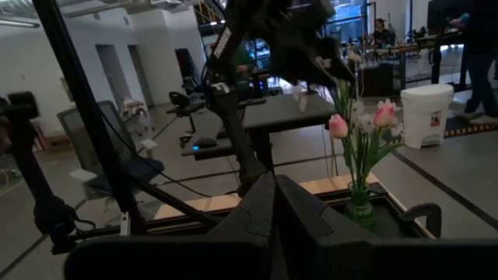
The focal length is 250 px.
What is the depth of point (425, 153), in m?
2.64
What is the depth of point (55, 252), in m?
0.77
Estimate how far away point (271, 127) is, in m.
1.18
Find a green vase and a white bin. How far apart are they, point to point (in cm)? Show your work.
Green vase: pixel (359, 204), depth ≈ 59.9 cm
White bin: pixel (427, 113), depth ≈ 256.8 cm
Offset in the image plane ≈ 160.8 cm
Depth offset = 256.8 − 59.9 = 196.9 cm
Straight-line distance = √(offset in the image plane² + depth offset²) = √(160.8² + 196.9²) = 254.2 cm
